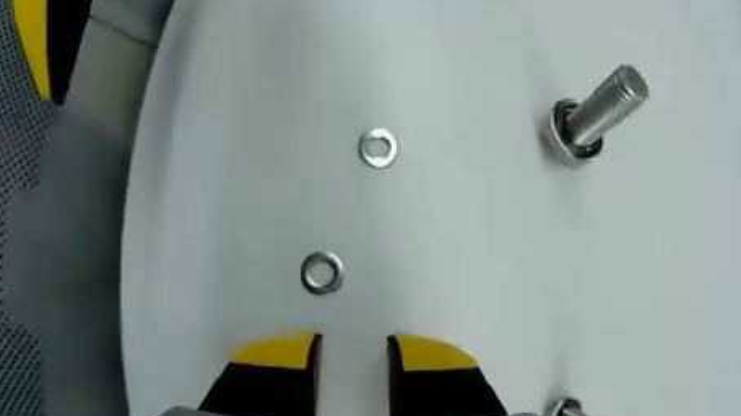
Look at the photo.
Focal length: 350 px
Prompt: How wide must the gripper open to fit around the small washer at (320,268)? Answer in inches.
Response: About 0.7in, judging by the image.

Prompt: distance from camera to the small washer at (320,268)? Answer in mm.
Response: That's 151mm.

